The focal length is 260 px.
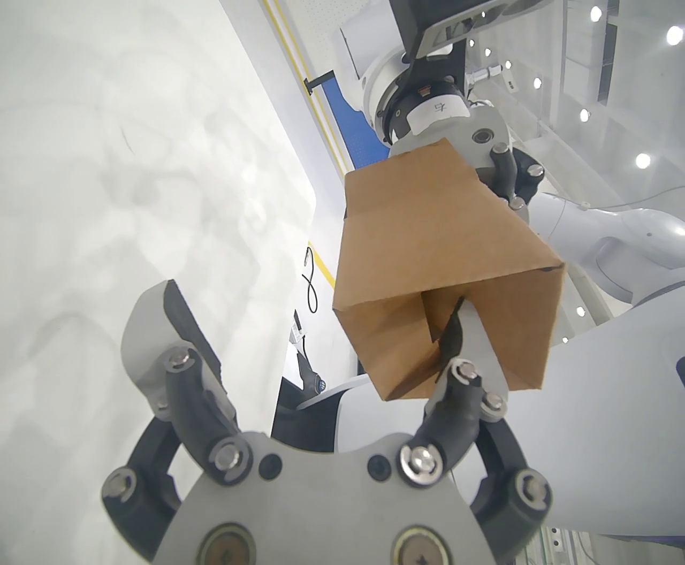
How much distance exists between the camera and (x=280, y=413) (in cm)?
73.6

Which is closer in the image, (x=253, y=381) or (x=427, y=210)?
(x=427, y=210)

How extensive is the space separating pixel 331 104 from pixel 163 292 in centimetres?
326.4

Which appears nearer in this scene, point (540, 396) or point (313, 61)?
point (540, 396)

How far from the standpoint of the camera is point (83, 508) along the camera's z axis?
0.139m

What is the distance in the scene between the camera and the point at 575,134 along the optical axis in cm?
374.3

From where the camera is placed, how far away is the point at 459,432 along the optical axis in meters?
0.065

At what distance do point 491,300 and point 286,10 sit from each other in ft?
10.312

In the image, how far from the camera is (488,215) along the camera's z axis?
0.103 metres

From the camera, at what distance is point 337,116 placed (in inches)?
109.90

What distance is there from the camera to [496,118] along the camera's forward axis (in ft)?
0.491

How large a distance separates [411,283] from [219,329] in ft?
0.778

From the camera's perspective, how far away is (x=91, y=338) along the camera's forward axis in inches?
6.53

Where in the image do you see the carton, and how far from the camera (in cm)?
(446, 258), 9.6 cm

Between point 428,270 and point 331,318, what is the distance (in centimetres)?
196.3

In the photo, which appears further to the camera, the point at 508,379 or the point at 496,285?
the point at 508,379

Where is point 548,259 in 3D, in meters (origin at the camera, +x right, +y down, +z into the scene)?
(0.072, -0.009, 0.080)

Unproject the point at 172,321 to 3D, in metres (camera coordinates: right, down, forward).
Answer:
(-0.054, 0.012, 0.087)
